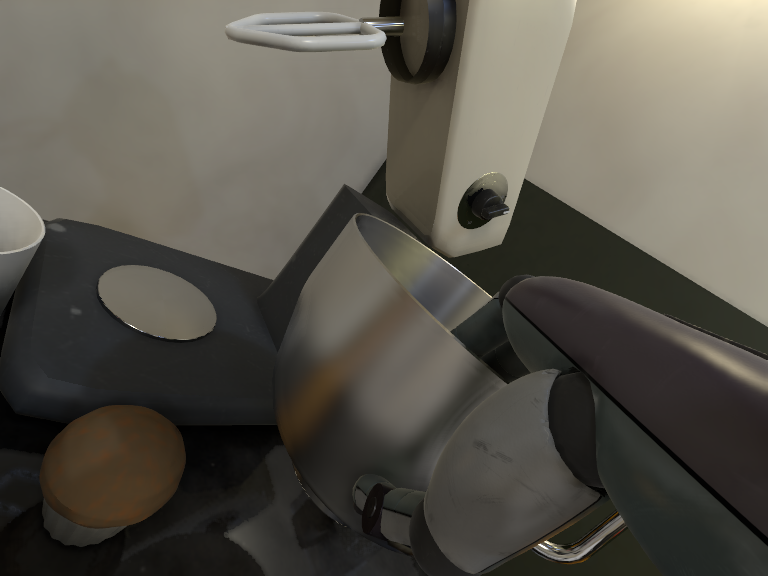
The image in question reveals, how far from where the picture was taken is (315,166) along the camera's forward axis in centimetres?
131.1

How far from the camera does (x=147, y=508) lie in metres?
0.216

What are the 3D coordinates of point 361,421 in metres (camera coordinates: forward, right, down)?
(0.161, -0.009, 0.056)

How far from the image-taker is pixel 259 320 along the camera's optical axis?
1.537ft

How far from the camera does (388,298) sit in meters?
0.159

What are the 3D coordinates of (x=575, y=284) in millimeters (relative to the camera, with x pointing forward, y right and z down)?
(104, 52, -1)

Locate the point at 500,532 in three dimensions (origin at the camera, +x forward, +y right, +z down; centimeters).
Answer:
(8.3, 2.5, 5.3)

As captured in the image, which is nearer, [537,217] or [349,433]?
[349,433]

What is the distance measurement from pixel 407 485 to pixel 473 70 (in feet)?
1.022

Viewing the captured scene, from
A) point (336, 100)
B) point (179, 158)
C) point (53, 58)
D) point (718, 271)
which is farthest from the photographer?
point (336, 100)

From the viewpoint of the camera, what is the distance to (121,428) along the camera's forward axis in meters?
0.222

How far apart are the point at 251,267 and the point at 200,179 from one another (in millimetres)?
382

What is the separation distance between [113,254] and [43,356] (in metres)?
0.159

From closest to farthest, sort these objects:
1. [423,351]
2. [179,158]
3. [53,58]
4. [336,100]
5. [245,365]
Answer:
[423,351] → [245,365] → [53,58] → [179,158] → [336,100]

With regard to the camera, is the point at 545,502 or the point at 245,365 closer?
the point at 545,502

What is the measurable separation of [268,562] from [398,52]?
45.7 cm

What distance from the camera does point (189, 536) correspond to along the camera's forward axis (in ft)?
0.881

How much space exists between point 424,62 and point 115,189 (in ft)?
3.563

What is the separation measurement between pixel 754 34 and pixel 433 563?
1.163 metres

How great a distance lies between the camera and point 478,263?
1057mm

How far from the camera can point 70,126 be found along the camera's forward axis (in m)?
0.938

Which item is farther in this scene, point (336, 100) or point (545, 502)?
point (336, 100)

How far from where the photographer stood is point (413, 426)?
0.152 metres
